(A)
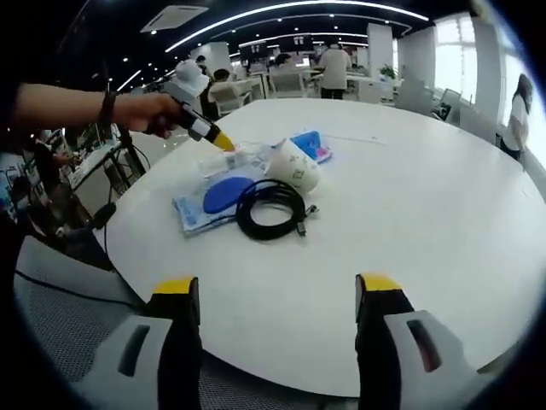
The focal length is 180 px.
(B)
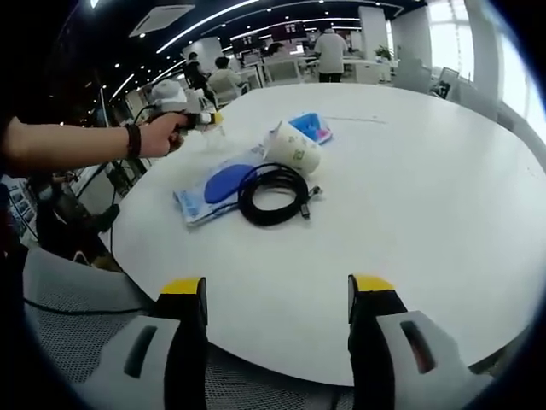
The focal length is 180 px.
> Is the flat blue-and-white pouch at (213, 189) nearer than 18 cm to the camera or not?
No
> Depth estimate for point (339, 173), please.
29.6 cm
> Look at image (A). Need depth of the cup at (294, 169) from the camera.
28.0 cm
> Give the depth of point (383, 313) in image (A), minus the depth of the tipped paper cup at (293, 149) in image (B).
-20.4 cm
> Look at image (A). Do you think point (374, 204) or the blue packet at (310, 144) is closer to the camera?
Point (374, 204)
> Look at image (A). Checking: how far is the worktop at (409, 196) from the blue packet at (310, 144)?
25.1 cm
